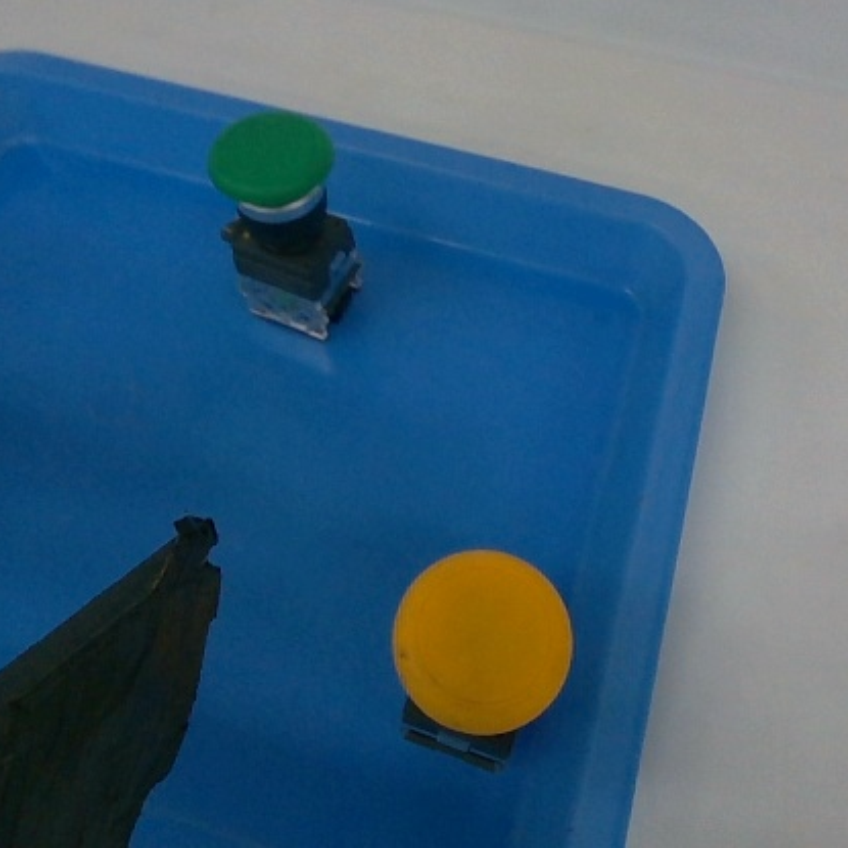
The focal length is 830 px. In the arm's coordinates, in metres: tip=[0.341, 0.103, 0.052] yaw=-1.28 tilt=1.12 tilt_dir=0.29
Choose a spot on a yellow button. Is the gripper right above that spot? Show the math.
Yellow button: at (483, 624)
Spot straight below the gripper: (517, 710)
Offset right in the picture ≈ -0.007 m
Offset up in the picture ≈ 0.017 m
Picture right, in the arm's axes = (cos(yaw), sin(yaw)) = (cos(-1.28), sin(-1.28)) = (0.287, -0.958)
Picture up, in the arm's axes = (-sin(yaw), cos(yaw)) = (0.958, 0.287)
Move = offset right * picture right + offset up * picture up = -0.007 * (0.287, -0.958) + 0.017 * (0.958, 0.287) = (0.014, 0.012) m
Target = tip + move = (0.341, 0.103) + (0.014, 0.012) = (0.355, 0.115) m
Distance to move = sqrt(0.014^2 + 0.012^2) = 0.018 m
Lined up (within 0.02 m)? 0.018 < 0.02, so yes
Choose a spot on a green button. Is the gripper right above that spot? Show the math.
Green button: at (268, 158)
Spot straight below the gripper: (517, 710)
Offset right in the picture ≈ -0.074 m
Offset up in the picture ≈ 0.154 m
Picture right, in the arm's axes = (cos(yaw), sin(yaw)) = (cos(-1.28), sin(-1.28)) = (0.287, -0.958)
Picture up, in the arm's axes = (-sin(yaw), cos(yaw)) = (0.958, 0.287)
Move = offset right * picture right + offset up * picture up = -0.074 * (0.287, -0.958) + 0.154 * (0.958, 0.287) = (0.126, 0.115) m
Target = tip + move = (0.341, 0.103) + (0.126, 0.115) = (0.467, 0.218) m
Distance to move = sqrt(0.126^2 + 0.115^2) = 0.171 m
Lined up (within 0.02 m)? 0.171 >= 0.02, so no
